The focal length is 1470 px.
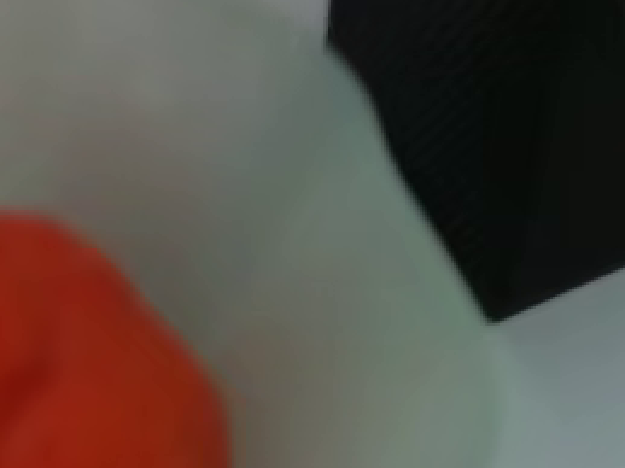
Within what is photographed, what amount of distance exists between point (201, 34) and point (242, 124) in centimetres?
1.8

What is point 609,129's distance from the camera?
0.266m

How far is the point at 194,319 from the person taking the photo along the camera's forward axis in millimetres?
274

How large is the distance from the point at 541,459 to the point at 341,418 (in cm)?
4.6

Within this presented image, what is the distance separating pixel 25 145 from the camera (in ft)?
0.961

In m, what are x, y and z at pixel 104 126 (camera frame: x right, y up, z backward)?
(-0.040, 0.020, -0.288)

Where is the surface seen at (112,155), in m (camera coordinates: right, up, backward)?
(-0.038, 0.015, -0.288)

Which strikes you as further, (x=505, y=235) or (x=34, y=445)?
(x=505, y=235)

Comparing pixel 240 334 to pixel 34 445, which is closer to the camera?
pixel 34 445

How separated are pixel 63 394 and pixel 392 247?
2.56 inches

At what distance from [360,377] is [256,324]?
28 mm

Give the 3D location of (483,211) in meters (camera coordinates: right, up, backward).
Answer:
(0.033, 0.005, -0.284)

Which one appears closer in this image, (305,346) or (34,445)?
(34,445)

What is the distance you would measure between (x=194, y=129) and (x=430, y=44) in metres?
0.047

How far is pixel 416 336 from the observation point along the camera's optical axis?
0.248 m

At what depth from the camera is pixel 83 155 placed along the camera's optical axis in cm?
29.0

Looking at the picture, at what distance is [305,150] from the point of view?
27.0 cm

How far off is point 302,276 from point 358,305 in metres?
0.014

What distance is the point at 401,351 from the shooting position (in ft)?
0.816

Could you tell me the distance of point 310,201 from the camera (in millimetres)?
267

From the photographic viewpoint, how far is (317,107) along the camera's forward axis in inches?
10.58
